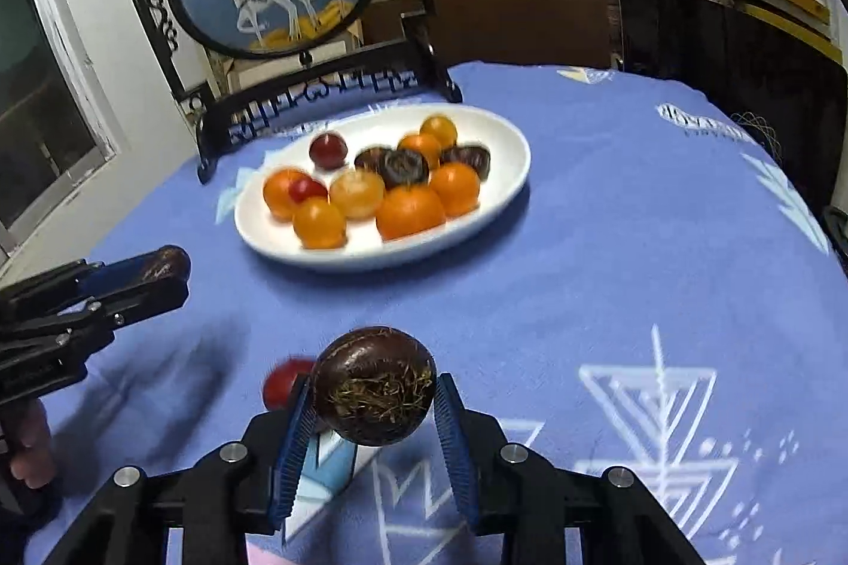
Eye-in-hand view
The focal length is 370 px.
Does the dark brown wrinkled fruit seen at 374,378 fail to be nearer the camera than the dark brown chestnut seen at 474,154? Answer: no
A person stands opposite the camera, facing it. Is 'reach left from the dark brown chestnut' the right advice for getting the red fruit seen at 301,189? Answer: no
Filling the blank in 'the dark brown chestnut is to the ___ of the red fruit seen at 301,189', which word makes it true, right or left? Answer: right
